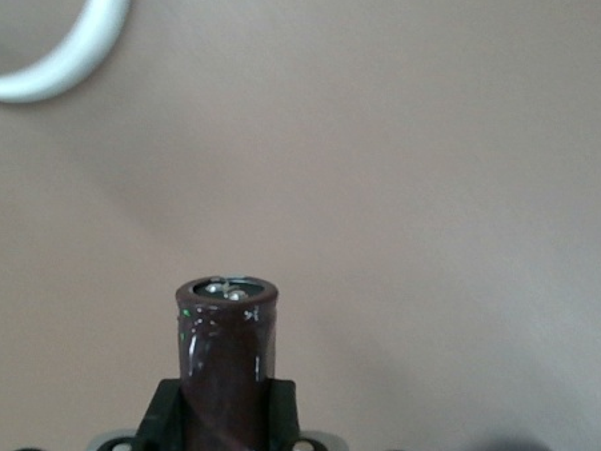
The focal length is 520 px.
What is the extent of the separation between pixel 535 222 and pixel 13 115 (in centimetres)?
33.4

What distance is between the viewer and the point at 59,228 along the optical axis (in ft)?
1.093

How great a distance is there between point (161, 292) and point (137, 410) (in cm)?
8.7

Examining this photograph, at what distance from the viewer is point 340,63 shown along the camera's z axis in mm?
309

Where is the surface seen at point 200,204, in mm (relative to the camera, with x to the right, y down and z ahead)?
(-64, -13, 325)

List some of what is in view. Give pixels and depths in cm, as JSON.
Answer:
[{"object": "dark brown electrolytic capacitor", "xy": [227, 375], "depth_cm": 14.0}]

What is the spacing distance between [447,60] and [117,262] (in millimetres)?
239

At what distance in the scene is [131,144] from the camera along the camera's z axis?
0.323m

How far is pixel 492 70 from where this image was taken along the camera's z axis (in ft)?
1.001

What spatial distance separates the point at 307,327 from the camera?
13.06 inches

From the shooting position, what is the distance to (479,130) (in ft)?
1.017

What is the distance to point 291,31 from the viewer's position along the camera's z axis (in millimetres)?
308

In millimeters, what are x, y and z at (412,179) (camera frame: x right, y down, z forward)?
(66, -27, 316)

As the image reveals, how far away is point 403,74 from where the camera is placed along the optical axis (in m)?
0.308

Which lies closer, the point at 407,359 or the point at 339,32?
the point at 339,32

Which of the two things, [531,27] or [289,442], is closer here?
[289,442]

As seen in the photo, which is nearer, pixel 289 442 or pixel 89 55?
pixel 289 442

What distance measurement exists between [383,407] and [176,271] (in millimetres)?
160
